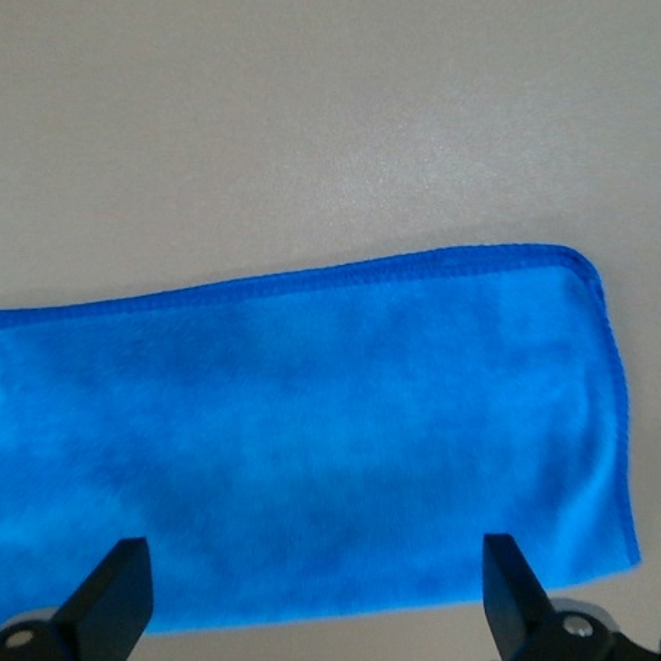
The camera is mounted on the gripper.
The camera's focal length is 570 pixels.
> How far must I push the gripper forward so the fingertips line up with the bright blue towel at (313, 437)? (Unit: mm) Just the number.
76
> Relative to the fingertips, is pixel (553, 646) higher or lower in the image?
lower
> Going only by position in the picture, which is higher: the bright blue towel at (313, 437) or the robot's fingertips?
the bright blue towel at (313, 437)
